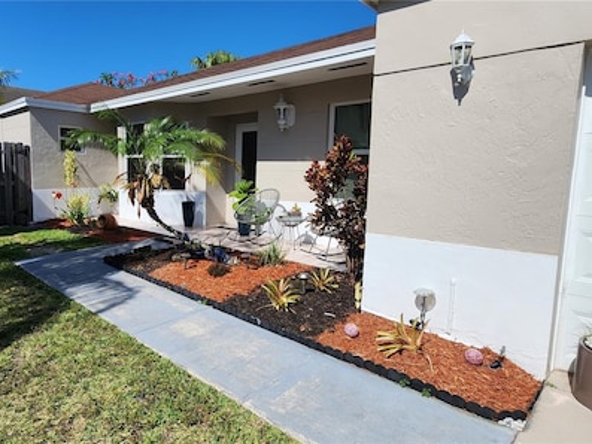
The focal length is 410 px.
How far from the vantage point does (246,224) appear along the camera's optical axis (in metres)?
9.13

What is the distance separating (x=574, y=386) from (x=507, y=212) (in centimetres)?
143

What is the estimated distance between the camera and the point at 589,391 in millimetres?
3428

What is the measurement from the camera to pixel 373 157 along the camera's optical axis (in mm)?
4551

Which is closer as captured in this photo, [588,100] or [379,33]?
[588,100]

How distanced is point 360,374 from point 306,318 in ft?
3.77

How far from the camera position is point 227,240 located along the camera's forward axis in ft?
29.1

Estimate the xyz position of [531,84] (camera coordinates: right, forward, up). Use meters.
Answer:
(1.85, 3.67, 1.11)

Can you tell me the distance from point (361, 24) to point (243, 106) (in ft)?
11.9

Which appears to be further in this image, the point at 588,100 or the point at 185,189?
the point at 185,189

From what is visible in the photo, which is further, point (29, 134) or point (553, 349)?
point (29, 134)

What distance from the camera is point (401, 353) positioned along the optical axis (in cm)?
400

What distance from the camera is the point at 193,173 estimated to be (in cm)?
1032

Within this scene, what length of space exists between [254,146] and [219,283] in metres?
5.44

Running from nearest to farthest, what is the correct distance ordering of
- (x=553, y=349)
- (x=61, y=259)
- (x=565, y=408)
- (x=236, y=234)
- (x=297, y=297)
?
(x=565, y=408), (x=553, y=349), (x=297, y=297), (x=61, y=259), (x=236, y=234)

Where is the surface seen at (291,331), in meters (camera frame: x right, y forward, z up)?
(-0.07, 4.28, -1.14)

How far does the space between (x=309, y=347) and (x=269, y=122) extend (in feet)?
20.7

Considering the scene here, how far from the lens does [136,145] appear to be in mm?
6874

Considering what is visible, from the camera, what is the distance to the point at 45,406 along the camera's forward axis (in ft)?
8.87

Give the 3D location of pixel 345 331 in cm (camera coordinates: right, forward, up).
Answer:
(47, 431, -112)

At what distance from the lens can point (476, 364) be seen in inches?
153

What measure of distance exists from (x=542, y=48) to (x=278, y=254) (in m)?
4.34

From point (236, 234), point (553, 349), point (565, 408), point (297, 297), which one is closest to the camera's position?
point (565, 408)
